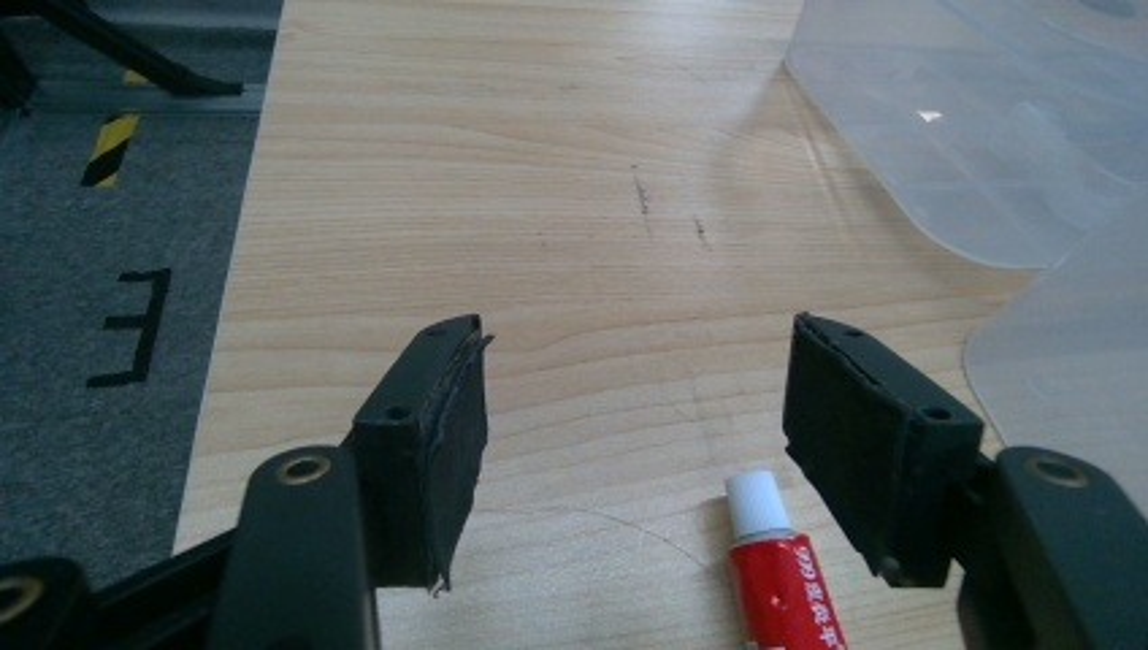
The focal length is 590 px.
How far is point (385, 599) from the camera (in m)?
0.15
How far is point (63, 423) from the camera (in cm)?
73.0
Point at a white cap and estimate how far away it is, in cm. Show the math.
Pixel: (759, 513)
Endpoints: (752, 471), (762, 532)
Span in pixels = sqrt((762 - 752)^2 + (532 - 471)^2) = 62 px
True span ≈ 1.6 cm
Depth = focal length * true span / span in pixels = 590 * 1.6 / 62 = 15.2 cm
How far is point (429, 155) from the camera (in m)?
0.24
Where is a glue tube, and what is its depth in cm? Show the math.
Pixel: (778, 583)
Endpoints: (733, 572), (813, 556)
Span in pixels = sqrt((813 - 733)^2 + (572 - 556)^2) = 82 px
True span ≈ 2.0 cm
Depth = focal length * true span / span in pixels = 590 * 2.0 / 82 = 14.4 cm
